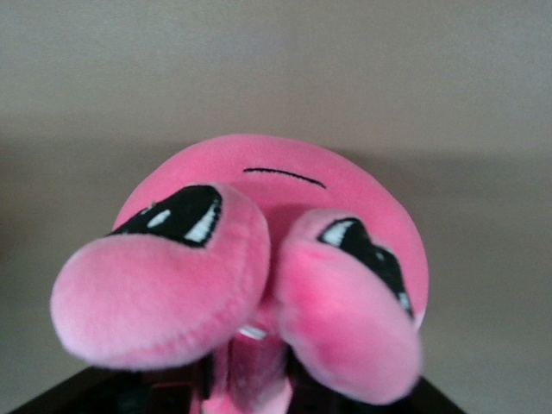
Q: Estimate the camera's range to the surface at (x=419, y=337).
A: Estimated at 27.7 centimeters.
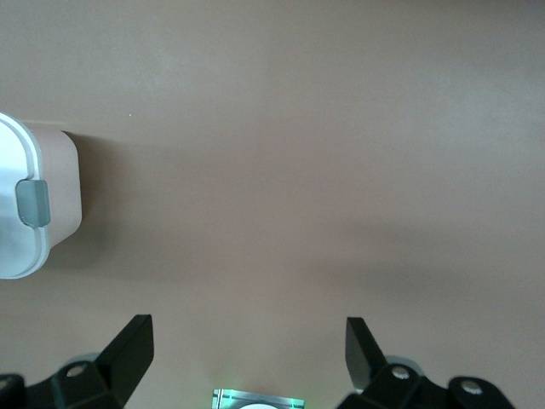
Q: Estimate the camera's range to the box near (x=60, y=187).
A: Estimated at 50.8 centimeters.
